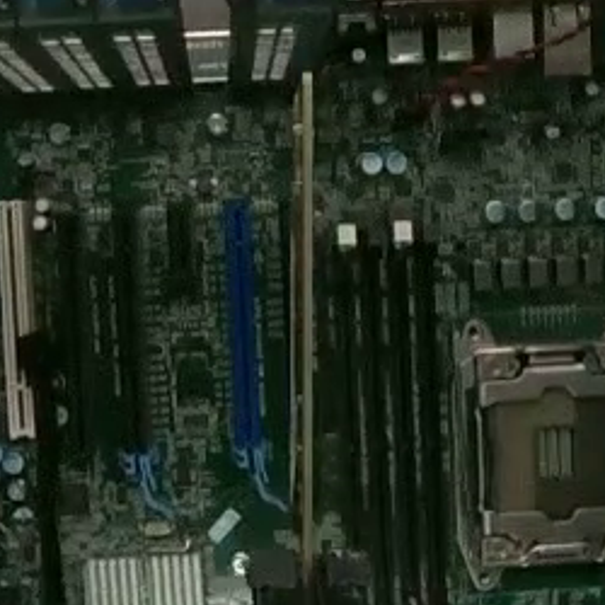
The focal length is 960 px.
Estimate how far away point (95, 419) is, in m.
0.360
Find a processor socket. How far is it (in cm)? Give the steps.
Position in the image: (552, 429)
Edges: (548, 345), (559, 563)
Size in the image = √((559 - 548)² + (563 - 345)²) = 218 px
Actual size ≈ 8.3 cm
Distance from the camera = focal length · actual size / size in the image = 960 · 8.3 / 218 = 36.6 cm
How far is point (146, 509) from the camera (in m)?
0.362
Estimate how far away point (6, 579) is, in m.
0.362
